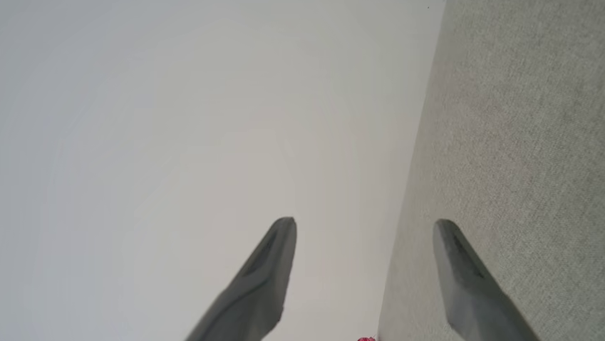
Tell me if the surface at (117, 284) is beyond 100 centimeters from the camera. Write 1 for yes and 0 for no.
0
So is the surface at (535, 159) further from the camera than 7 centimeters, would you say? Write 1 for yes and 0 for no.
1
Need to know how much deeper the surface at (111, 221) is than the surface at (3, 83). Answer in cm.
8.8 centimeters
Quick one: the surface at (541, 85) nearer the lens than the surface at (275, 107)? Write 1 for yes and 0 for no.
1
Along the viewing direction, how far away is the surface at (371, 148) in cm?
58.5 centimeters
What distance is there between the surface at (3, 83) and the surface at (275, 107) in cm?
36.6 centimeters
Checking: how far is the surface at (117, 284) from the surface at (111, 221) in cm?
12.5 centimeters
